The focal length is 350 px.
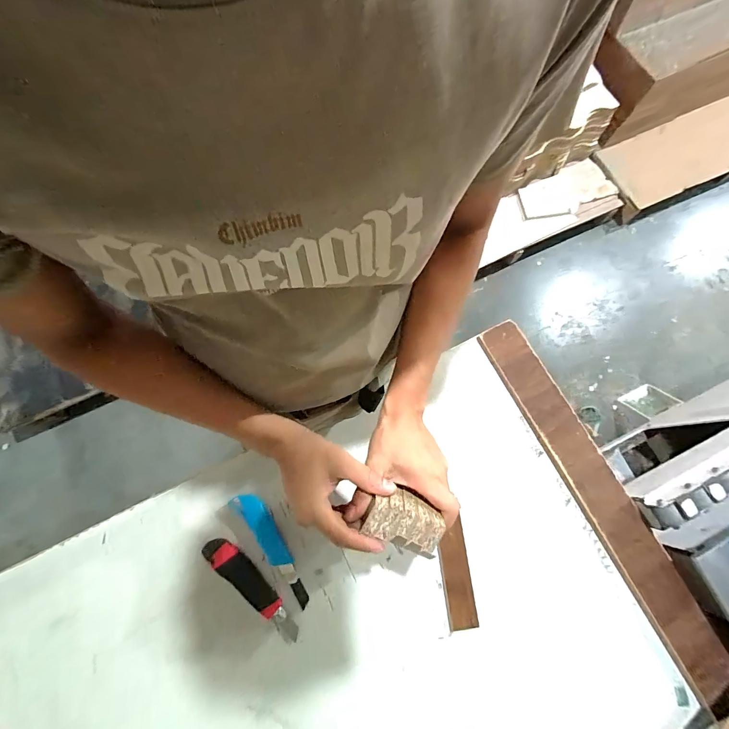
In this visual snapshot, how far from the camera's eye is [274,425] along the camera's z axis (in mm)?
393

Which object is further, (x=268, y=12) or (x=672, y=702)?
(x=672, y=702)

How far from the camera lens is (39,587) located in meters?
0.529

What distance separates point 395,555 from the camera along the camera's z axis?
0.530 meters

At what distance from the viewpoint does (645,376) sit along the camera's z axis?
4.692ft

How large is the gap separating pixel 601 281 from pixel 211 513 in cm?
189.8

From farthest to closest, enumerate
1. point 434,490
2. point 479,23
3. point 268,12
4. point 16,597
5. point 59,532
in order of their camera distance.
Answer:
point 59,532 > point 16,597 > point 434,490 > point 479,23 > point 268,12

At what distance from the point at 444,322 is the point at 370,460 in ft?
0.590

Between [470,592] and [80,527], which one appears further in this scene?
[80,527]

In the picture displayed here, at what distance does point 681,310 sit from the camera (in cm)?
158.5

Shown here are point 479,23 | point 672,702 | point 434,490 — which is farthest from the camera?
point 672,702

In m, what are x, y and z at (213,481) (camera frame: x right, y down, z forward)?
(-0.240, 0.186, 0.565)

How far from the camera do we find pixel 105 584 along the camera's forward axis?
0.518 meters

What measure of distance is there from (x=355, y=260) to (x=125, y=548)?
0.572m

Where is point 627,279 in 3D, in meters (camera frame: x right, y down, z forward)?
(1.245, -0.404, 1.680)

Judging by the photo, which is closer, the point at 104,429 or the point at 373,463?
the point at 373,463

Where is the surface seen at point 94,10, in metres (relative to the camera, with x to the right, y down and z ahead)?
(-0.090, -0.118, 0.118)

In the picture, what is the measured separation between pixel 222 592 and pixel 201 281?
1.645ft

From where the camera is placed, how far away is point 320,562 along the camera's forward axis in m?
0.532

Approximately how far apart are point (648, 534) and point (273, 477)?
0.567 meters

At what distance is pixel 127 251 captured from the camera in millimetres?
201

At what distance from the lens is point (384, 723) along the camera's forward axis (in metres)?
0.493

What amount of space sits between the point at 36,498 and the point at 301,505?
149.8 centimetres
